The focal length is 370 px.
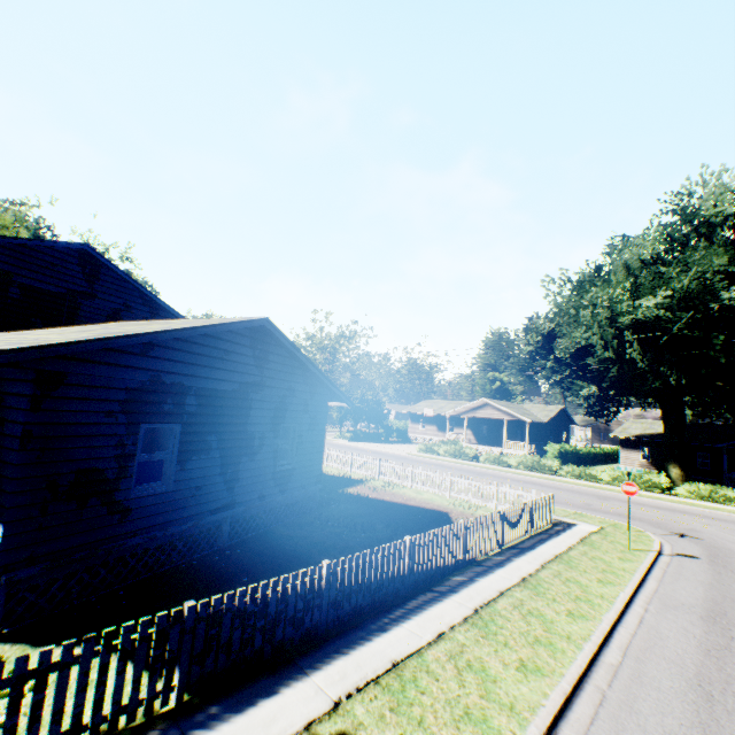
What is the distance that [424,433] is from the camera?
55469 mm

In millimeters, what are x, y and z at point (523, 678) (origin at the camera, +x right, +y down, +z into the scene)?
(2519, 5029, 5949)

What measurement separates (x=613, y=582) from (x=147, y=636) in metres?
11.1

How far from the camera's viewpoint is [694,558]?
1282 cm

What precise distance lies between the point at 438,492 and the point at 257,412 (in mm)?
12313

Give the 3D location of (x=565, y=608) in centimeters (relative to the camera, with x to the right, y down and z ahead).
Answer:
(451, 547, 836)

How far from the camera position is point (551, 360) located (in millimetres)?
31312

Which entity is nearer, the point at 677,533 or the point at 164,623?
the point at 164,623

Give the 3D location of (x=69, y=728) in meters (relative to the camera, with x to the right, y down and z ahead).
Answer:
(-3.42, 4.15, 4.22)

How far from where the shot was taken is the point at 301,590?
21.2 ft

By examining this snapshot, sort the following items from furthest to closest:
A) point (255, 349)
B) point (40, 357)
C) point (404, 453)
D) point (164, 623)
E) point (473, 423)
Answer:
point (473, 423) > point (404, 453) > point (255, 349) > point (40, 357) > point (164, 623)

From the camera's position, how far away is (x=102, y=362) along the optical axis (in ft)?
24.2

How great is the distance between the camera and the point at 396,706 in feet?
16.9

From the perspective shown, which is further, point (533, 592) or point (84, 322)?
point (84, 322)

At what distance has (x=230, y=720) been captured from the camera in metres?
4.73

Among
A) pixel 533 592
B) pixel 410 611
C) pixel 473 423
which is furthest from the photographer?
pixel 473 423

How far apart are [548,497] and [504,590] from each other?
764cm

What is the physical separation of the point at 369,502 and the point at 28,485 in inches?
505

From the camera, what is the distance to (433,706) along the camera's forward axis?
5.21 meters

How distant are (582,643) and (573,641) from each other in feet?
0.51

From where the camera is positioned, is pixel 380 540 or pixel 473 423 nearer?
pixel 380 540

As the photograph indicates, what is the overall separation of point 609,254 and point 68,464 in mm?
37854

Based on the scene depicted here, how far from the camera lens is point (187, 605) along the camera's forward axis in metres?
5.12
